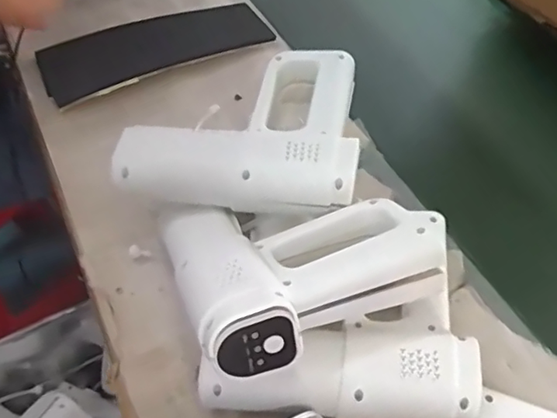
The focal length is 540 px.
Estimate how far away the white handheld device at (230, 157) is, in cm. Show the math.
Edges: (113, 152), (359, 152)
Physical span: about 23.5 cm
Apparent span = 359 - 113 = 246 px
Depth = focal length * physical span / apparent span = 540 * 23.5 / 246 = 51.6 cm
